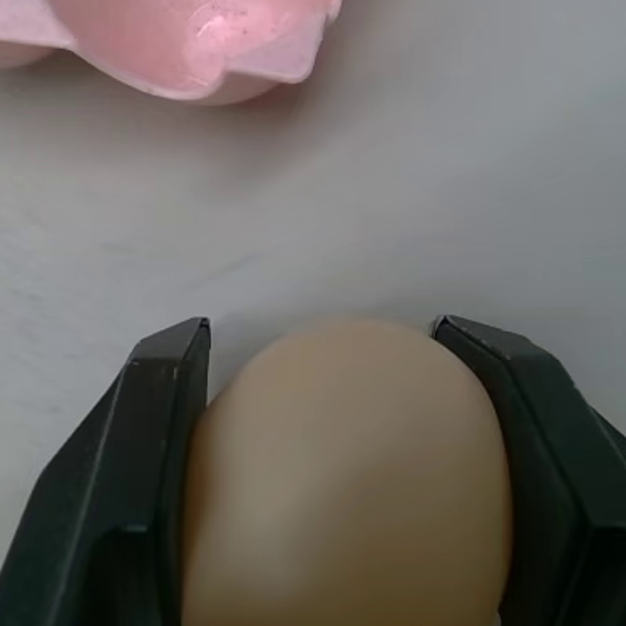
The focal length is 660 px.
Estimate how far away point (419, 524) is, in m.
0.067
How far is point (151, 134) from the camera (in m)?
0.121
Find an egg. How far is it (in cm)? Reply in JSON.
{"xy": [348, 531], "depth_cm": 6.6}
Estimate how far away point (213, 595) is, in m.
0.067
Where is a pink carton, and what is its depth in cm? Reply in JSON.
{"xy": [203, 4], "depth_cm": 11.7}
